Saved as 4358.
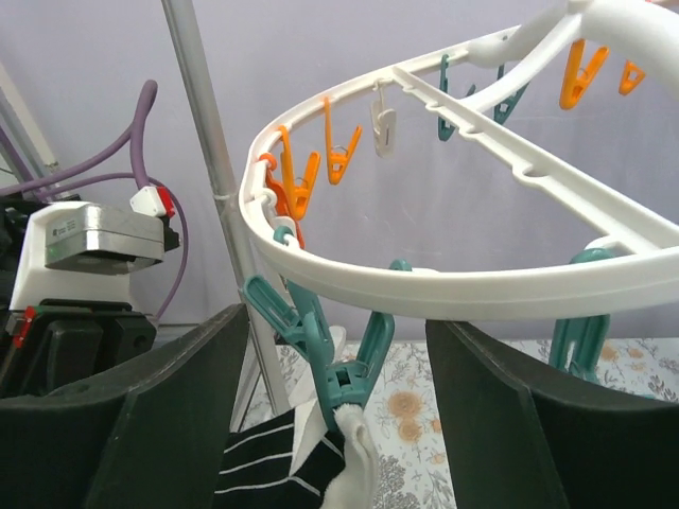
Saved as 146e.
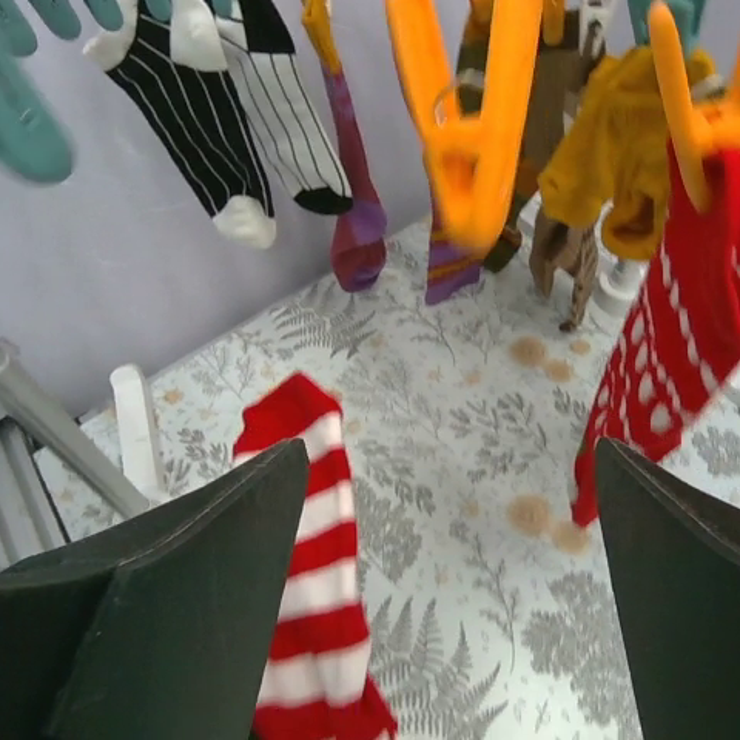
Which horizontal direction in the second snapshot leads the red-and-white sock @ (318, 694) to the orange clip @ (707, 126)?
Right.
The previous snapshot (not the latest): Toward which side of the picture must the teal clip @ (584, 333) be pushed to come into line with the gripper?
Left.
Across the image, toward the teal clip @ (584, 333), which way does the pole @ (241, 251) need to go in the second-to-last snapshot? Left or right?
Right.
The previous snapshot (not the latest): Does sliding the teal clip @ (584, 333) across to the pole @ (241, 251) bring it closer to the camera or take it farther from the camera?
Farther.
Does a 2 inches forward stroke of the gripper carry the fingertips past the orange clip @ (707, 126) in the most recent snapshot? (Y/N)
N.
